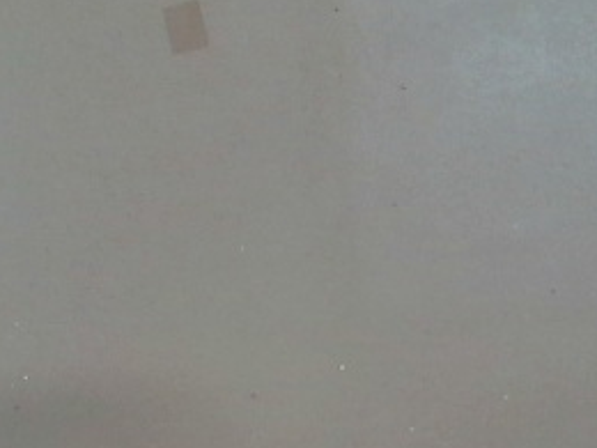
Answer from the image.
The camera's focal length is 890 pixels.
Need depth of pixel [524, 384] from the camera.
The camera is separated from pixel [524, 384] by 58.7 centimeters.
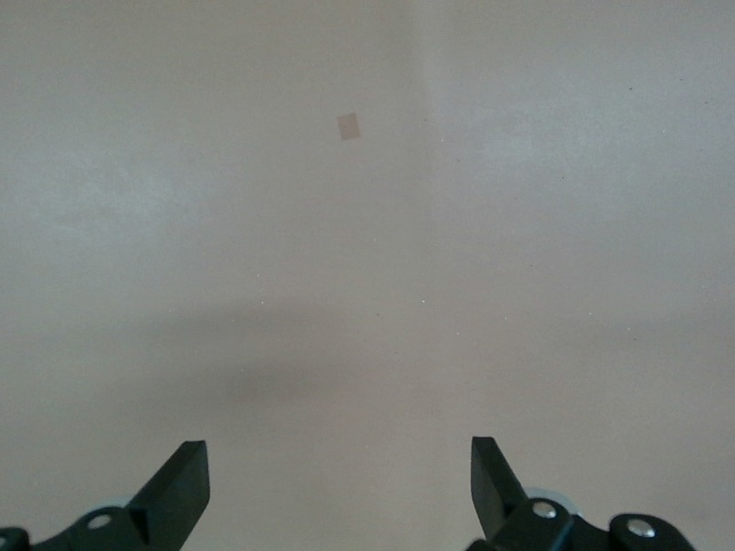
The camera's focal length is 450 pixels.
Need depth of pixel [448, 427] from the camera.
The camera is separated from pixel [448, 427] by 60.6 centimeters.
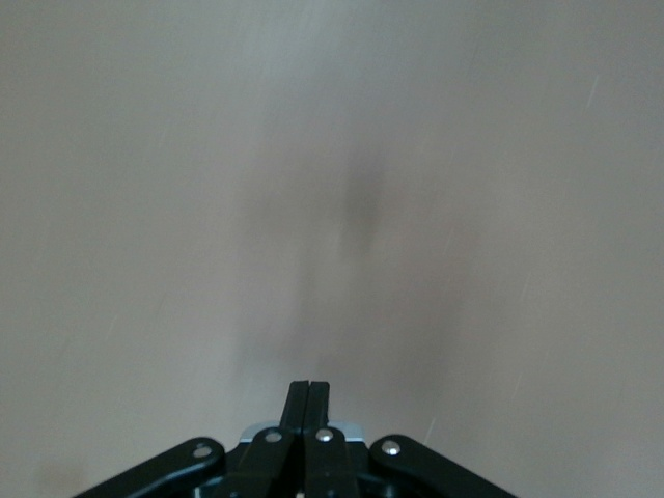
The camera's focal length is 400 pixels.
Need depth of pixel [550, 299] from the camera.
The camera is separated from pixel [550, 299] by 23.6 centimeters.
